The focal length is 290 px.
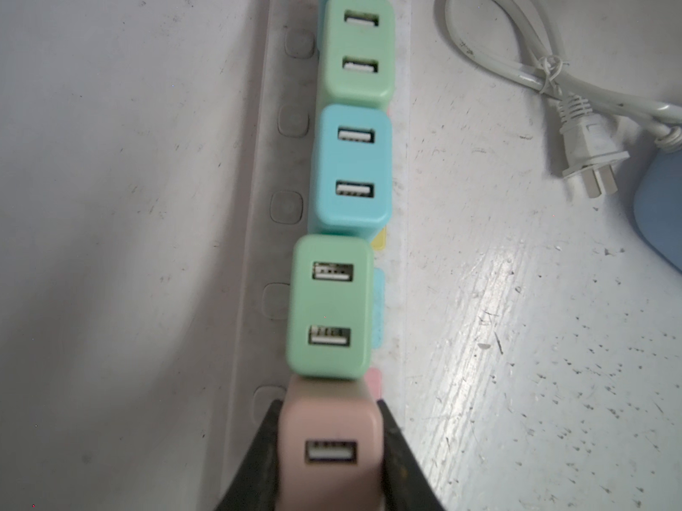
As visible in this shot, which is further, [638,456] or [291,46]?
[638,456]

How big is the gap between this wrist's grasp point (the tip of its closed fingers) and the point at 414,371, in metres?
0.081

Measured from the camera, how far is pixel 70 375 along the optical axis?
0.146 m

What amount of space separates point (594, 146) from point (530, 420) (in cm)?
14.8

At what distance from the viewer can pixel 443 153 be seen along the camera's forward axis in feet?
0.588

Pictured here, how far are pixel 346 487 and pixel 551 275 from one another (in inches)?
6.55

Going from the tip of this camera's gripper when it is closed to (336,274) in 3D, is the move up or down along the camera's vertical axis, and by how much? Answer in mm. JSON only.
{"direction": "up", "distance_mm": 44}

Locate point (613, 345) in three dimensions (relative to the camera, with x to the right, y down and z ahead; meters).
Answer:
(0.155, 0.048, 0.173)

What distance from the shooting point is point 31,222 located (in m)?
0.153

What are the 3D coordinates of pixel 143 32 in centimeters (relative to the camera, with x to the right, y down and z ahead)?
(-12.6, -13.2, 17.3)

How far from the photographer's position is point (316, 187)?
9.2cm

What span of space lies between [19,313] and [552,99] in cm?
33.6

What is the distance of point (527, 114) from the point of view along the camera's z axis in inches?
7.39

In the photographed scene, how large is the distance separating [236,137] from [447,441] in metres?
0.200

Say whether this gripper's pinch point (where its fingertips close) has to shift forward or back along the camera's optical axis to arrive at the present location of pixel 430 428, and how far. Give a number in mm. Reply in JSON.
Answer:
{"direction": "forward", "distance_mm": 63}

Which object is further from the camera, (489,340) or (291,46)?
(489,340)

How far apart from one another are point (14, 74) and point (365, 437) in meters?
0.267

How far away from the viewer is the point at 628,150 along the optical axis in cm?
19.0

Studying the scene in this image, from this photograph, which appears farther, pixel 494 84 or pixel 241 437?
pixel 494 84

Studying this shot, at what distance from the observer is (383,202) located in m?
0.093

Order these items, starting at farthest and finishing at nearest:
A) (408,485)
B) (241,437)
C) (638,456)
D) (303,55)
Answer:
(638,456)
(303,55)
(241,437)
(408,485)

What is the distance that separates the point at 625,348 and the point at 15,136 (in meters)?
0.373

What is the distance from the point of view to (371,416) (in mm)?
71

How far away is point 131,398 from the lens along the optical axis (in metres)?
0.147

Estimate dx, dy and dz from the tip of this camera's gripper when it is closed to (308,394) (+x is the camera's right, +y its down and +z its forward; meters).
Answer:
(-0.003, -0.016, -0.021)

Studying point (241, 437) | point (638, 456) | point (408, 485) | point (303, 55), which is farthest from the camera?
point (638, 456)

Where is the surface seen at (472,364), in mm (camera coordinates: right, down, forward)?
(73, 56, 165)
